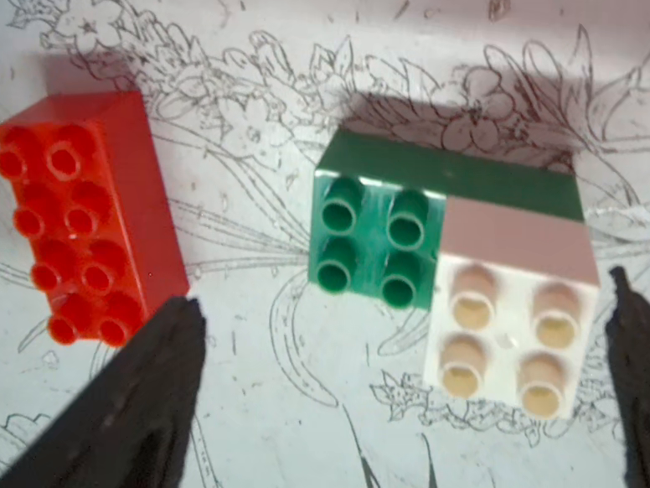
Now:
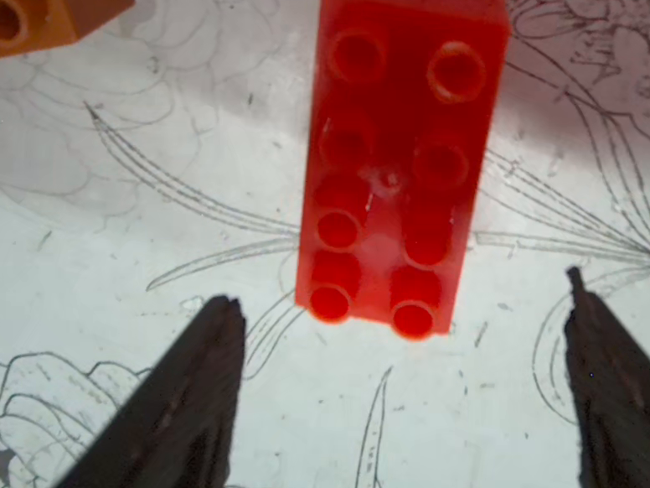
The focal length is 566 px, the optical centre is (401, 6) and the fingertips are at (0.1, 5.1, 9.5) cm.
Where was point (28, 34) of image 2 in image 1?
out of view
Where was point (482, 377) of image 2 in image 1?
[250, 378]
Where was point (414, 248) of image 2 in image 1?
[91, 282]
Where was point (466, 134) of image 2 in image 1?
[89, 198]
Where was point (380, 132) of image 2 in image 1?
[41, 210]
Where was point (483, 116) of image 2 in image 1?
[95, 184]
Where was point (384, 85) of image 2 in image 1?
[29, 179]
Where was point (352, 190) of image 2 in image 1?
[44, 253]
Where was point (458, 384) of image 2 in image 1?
[236, 387]
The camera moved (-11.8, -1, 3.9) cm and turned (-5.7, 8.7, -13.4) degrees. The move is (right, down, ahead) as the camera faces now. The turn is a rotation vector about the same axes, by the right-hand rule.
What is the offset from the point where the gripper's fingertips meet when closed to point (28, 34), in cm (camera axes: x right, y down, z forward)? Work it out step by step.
Match in image 1: out of view, so can't triangulate
Depth by eye ≈ 9.6 cm
Right of the camera = (x - centre x) * depth / focal length = (28 - 401) * 9.6 / 566 = -6.3 cm
Down from the camera = (y - centre y) * depth / focal length = (34 - 6) * 9.6 / 566 = 0.5 cm
From the fingertips = (right, down, depth) - fingertips = (-6.3, 0.5, 9.6) - (0.1, 5.1, 9.5) = (-6.4, -4.6, 0.1) cm
If I closed now, would that point be between the fingertips? no
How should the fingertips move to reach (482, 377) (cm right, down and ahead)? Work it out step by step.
Match in image 1: (250, 378)
Lens distortion: small
Without the rotation = (250, 378) rotated by (5.7, -8.7, 13.4) degrees = (87, 269)
Shift in x = 87 - 482 = -395 px
Pixels from centre = 87 - 401 = -314 px
Depth = (focal length * move right - pixels from centre * move ahead) / shift = (566 * (-11.8) - (-314) * 3.9) / (-395) = (-6678.8 - (-1224.6)) / (-395) = -5454.2 / (-395) = 13.8 cm
Right of the camera ≈ 2.0 cm
Down from the camera ≈ 8.4 cm
From the fingertips = (right, down, depth) - fingertips = (2.0, 8.4, 13.8) - (0.1, 5.1, 9.5) = (1.9, 3.3, 4.3) cm
If I closed now, would that point be between the fingertips? no
